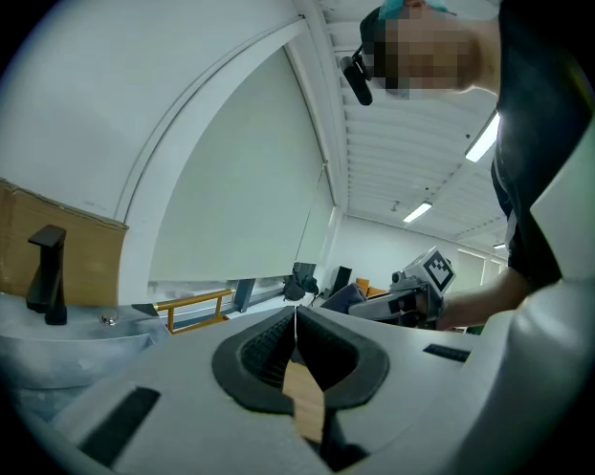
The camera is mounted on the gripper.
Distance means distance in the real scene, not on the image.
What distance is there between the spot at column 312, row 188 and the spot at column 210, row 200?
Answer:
~1619 millimetres.
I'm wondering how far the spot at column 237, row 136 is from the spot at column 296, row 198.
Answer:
~990 millimetres.
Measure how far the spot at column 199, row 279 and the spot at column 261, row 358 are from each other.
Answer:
~842 millimetres.
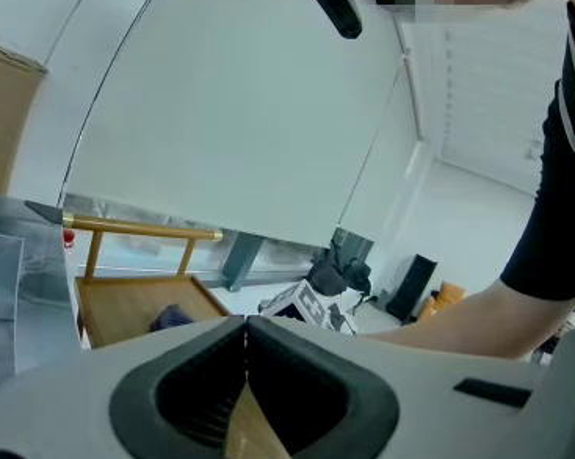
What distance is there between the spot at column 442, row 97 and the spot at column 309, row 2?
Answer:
~2623 millimetres.
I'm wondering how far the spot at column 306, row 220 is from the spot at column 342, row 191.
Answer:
~442 millimetres.
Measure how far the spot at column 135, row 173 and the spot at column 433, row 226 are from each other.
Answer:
~4242 millimetres.
